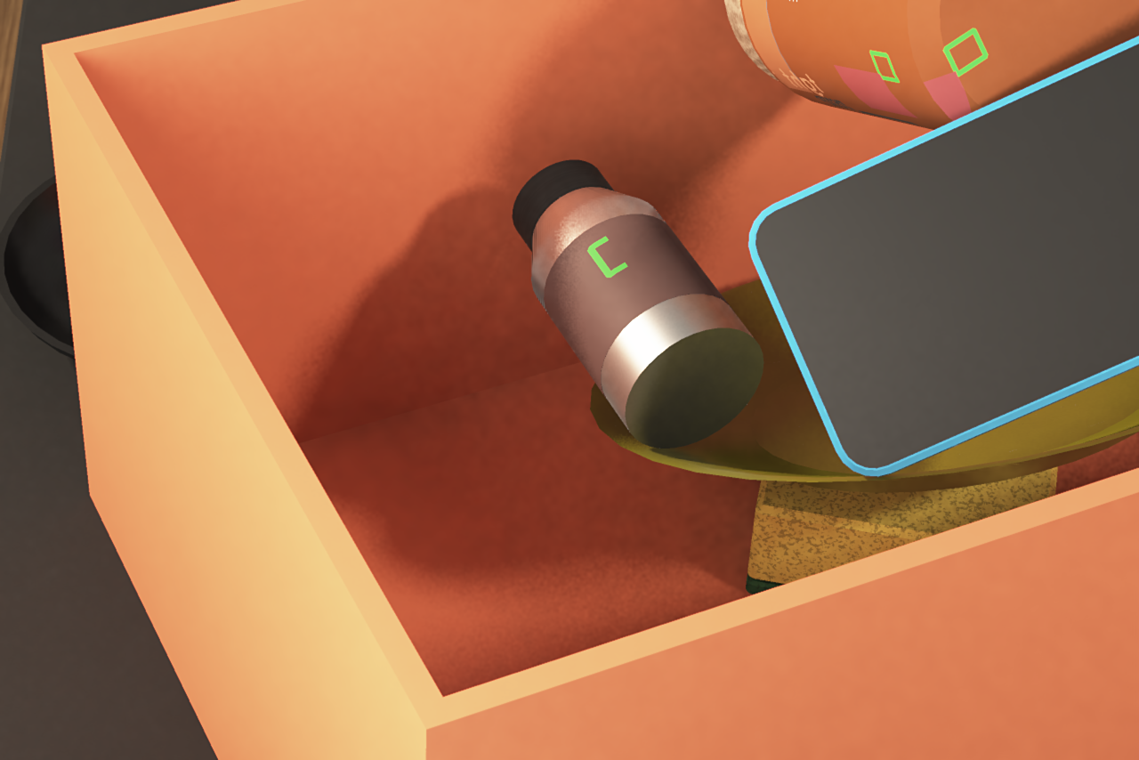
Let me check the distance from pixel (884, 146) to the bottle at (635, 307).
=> 18.7 centimetres
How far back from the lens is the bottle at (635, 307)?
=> 73.2 centimetres
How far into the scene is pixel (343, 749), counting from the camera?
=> 62.4 centimetres
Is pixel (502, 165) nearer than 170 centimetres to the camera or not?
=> yes
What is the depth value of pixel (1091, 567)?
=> 62.7 centimetres
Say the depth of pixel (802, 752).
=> 62.2 centimetres
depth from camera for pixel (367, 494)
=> 84.0 centimetres
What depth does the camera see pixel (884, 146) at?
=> 88.8 centimetres
